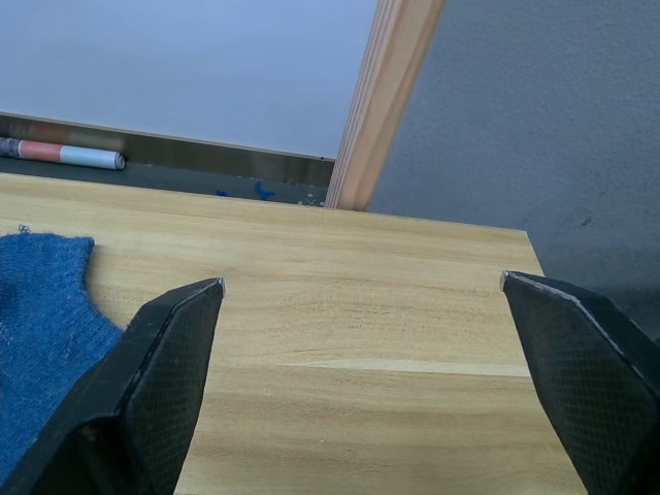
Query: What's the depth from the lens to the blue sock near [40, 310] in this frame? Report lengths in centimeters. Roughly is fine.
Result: 16
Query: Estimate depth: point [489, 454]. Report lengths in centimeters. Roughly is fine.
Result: 15
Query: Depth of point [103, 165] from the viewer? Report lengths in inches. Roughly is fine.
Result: 45
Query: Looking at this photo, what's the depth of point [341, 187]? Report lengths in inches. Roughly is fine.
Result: 10
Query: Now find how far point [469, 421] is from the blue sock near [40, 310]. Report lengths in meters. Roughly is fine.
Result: 0.18
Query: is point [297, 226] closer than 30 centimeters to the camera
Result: Yes
